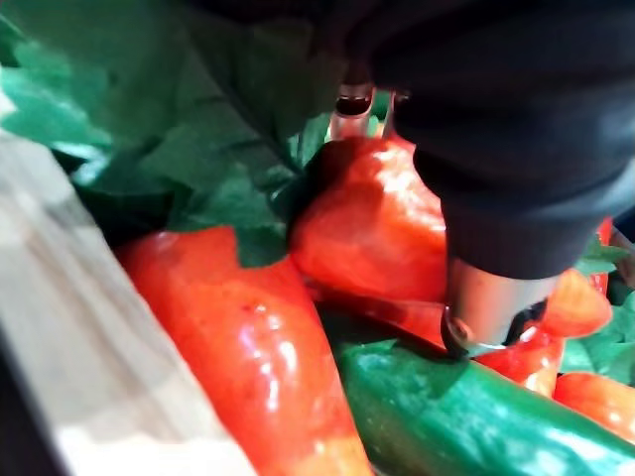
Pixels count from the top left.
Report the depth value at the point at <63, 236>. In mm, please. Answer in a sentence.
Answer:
The range from the camera to the point at <63, 236> is 71 mm.
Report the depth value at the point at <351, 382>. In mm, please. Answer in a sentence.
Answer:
The range from the camera to the point at <351, 382> is 98 mm.
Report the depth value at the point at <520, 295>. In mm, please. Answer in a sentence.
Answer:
The range from the camera to the point at <520, 295> is 69 mm.
